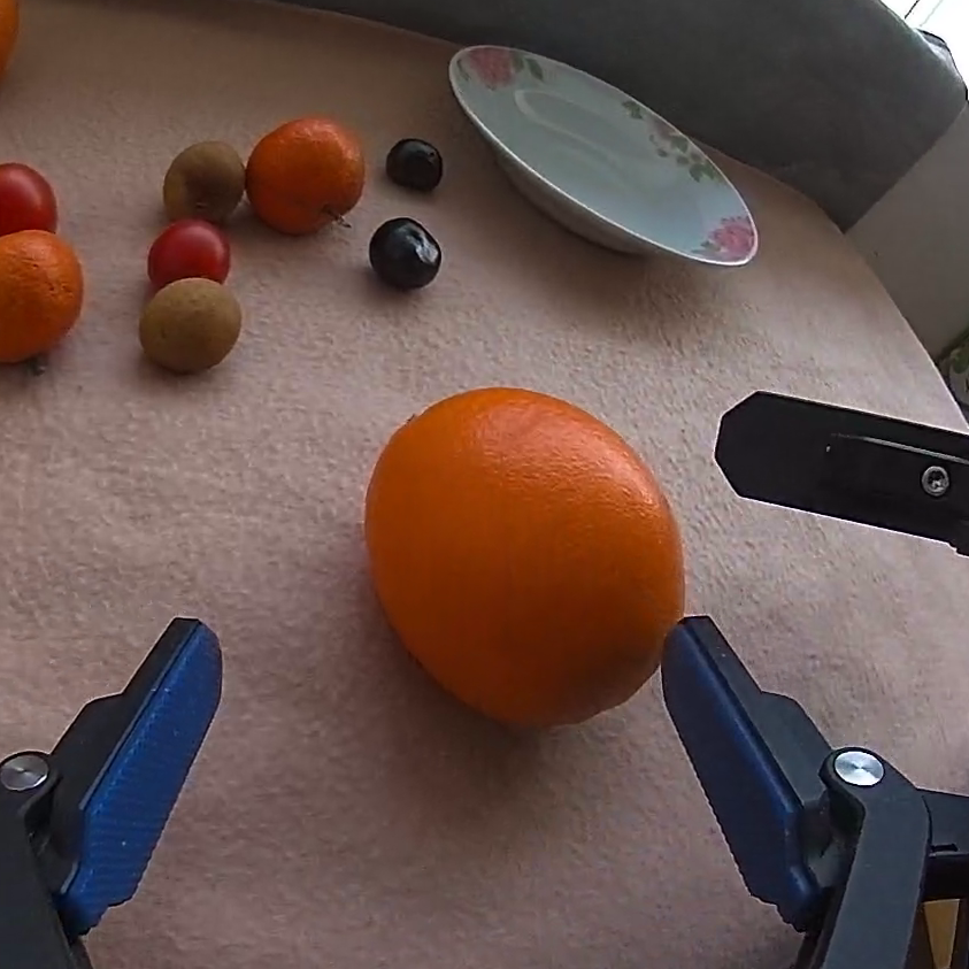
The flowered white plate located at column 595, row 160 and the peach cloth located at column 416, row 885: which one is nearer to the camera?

The peach cloth is closer.

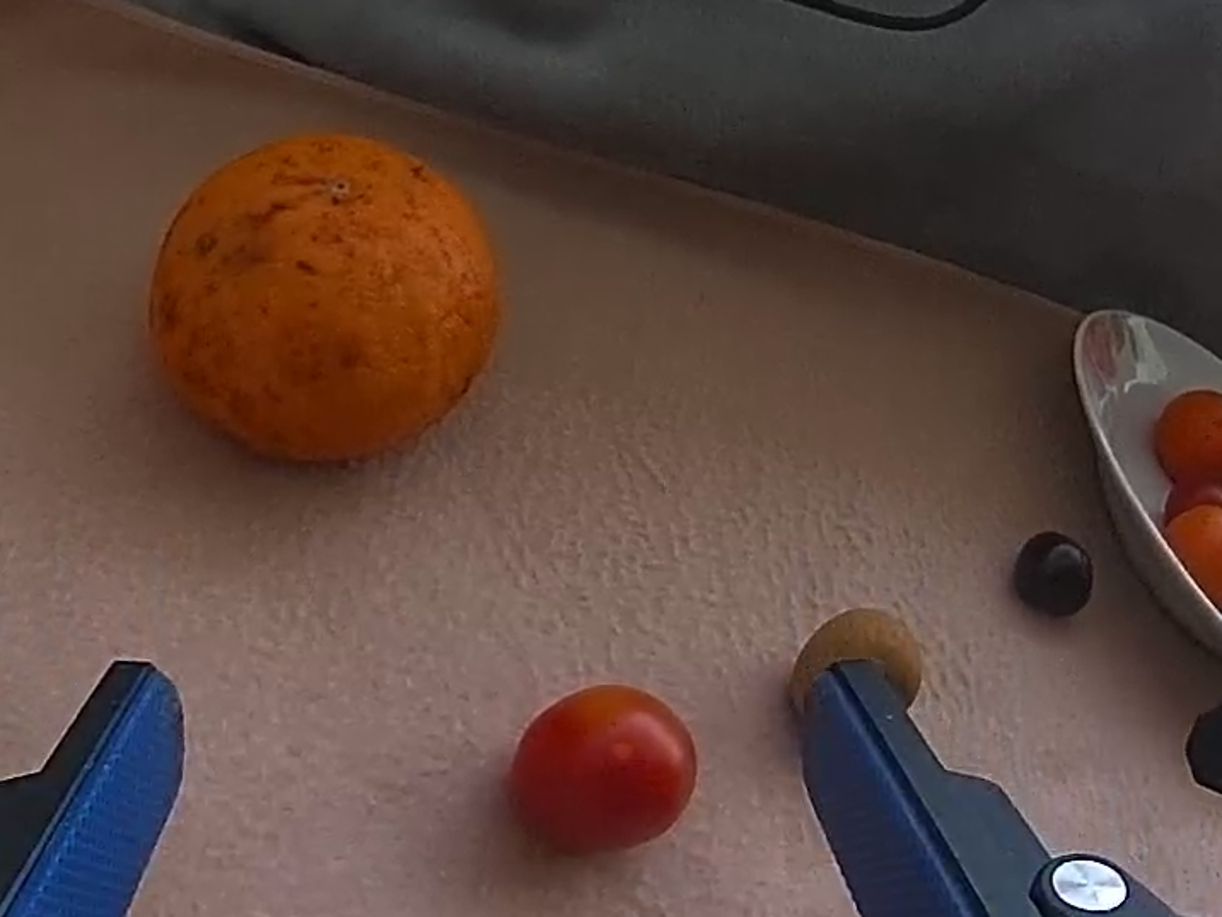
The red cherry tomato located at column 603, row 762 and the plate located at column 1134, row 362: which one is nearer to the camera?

The red cherry tomato is closer.

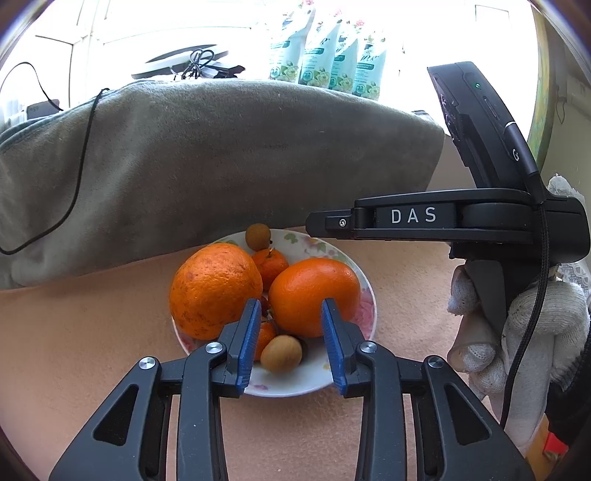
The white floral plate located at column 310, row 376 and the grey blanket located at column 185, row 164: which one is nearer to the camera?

The white floral plate is closer.

